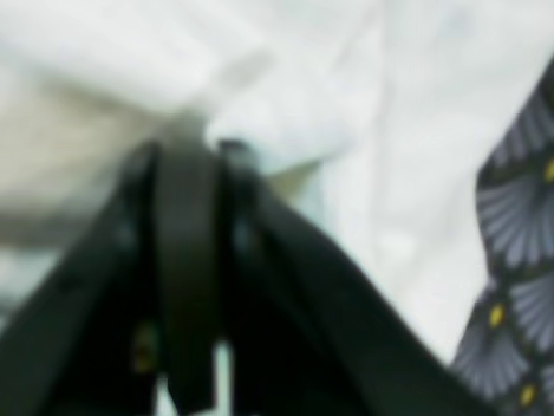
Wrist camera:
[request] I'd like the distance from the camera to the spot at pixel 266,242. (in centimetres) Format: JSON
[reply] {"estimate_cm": 9.2}
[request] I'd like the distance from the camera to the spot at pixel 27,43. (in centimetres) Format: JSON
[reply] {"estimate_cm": 10.2}
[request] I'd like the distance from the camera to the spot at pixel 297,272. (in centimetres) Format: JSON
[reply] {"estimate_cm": 8.5}
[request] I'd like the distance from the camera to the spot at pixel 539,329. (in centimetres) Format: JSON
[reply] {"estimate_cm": 17.9}
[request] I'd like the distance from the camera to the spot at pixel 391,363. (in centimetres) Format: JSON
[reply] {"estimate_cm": 7.1}
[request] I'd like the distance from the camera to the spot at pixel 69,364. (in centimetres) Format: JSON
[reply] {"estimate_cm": 6.9}
